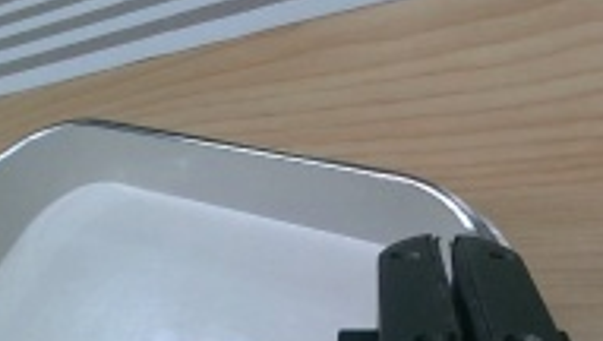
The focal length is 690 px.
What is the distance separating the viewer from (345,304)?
0.163 meters

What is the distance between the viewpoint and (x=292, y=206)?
182mm

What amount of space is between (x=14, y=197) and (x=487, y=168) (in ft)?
0.456

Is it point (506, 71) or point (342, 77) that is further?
point (342, 77)

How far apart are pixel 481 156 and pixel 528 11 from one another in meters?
0.054

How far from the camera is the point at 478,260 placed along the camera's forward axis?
0.309 ft

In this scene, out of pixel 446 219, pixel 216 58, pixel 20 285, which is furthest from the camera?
pixel 216 58

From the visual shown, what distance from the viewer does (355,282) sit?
0.542 ft

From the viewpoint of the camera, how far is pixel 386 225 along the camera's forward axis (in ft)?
0.536

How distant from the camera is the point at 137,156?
0.679 ft

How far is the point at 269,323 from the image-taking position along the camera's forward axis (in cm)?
17.0

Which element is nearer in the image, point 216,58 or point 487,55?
point 487,55

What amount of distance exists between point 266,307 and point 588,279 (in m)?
0.079

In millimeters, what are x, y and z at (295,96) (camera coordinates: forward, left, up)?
(228, 1, 23)

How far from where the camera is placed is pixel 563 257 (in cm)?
14.3

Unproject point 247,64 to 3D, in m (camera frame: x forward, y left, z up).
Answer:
(0.254, 0.018, 0.037)
